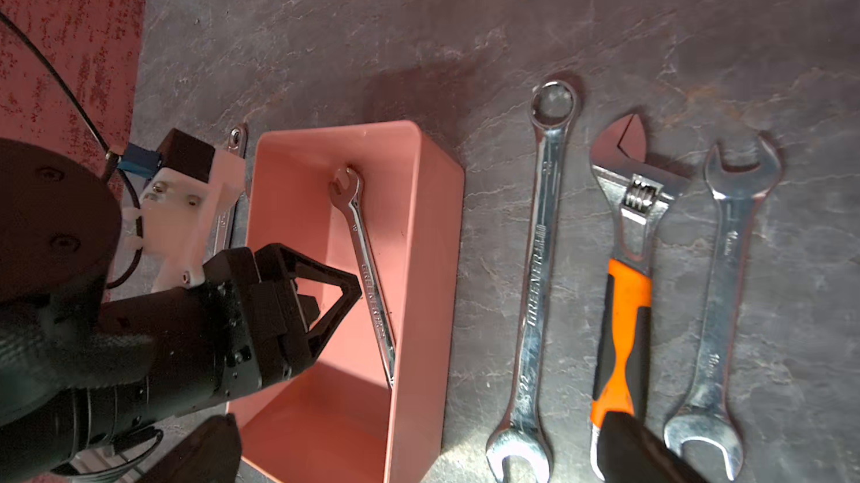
Input: Is the orange-handled wrench at [640, 188] left or right of the gripper, and by how much?
(A) 14 centimeters to the left
(B) 14 centimeters to the right
Output: (B)
Input: Should the hand be moved left or right to match up with the open-end wrench at [344, 188]?
(A) left
(B) right
Output: (A)
Input: my fingertips and the storage box at [344, 438], less than 61 centimeters apart?
(A) Yes
(B) No
Output: (A)
Input: Along the gripper's forward direction, how far do the fingertips have left to the open-end wrench at [344, 188]?
(A) 122 centimeters
(B) 27 centimeters
(C) 258 centimeters
(D) 58 centimeters
Output: (B)
Input: If we only count the gripper's forward direction, how far is the orange-handled wrench at [640, 188] from the fingertips?
(A) 33 centimeters
(B) 16 centimeters
(C) 3 centimeters
(D) 7 centimeters
Output: (B)
